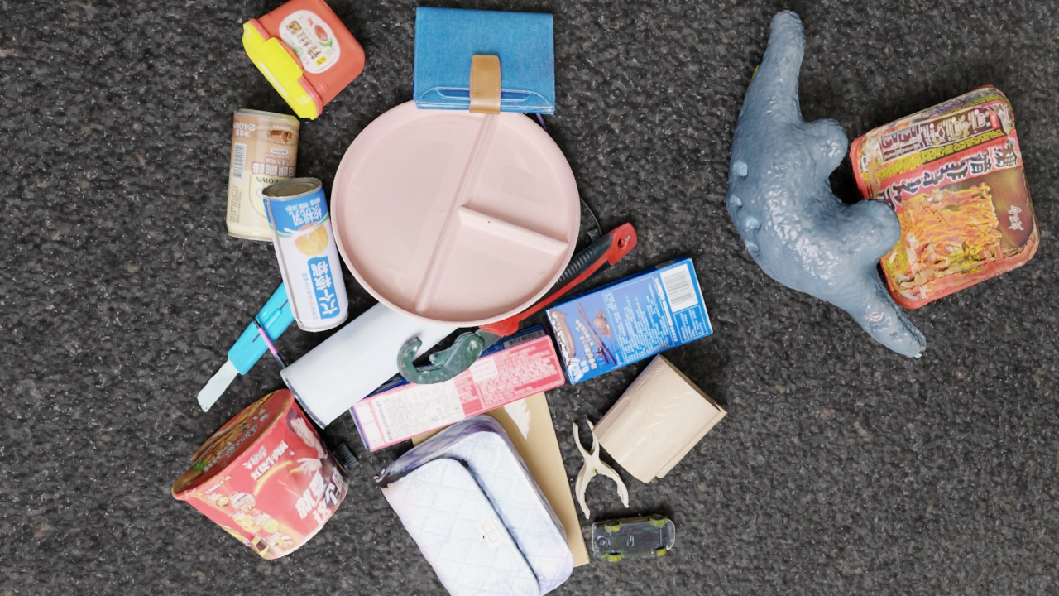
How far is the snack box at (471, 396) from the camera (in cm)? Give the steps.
Opposite edges: (354, 424), (557, 352)
Real size ≈ 21.5 cm
Apparent size = sqrt((557 - 354)^2 + (424 - 352)^2) = 215 px
Focal length ≈ 760 px
Distance from the camera = focal length * real size / apparent size = 760 * 21.5 / 215 = 76.0 cm
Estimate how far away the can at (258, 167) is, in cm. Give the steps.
Opposite edges: (267, 111), (256, 240)
Real size ≈ 12.1 cm
Apparent size = sqrt((267 - 256)^2 + (240 - 111)^2) = 129 px
Distance from the camera = focal length * real size / apparent size = 760 * 12.1 / 129 = 71.3 cm
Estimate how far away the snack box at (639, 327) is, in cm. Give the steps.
Opposite edges: (557, 347), (702, 295)
Real size ≈ 15.9 cm
Apparent size = sqrt((702 - 557)^2 + (347 - 295)^2) = 154 px
Distance from the camera = focal length * real size / apparent size = 760 * 15.9 / 154 = 78.5 cm
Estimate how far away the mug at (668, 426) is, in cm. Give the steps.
Opposite edges: (692, 382), (618, 464)
Real size ≈ 11.4 cm
Apparent size = sqrt((692 - 618)^2 + (464 - 382)^2) = 110 px
Distance from the camera = focal length * real size / apparent size = 760 * 11.4 / 110 = 78.8 cm
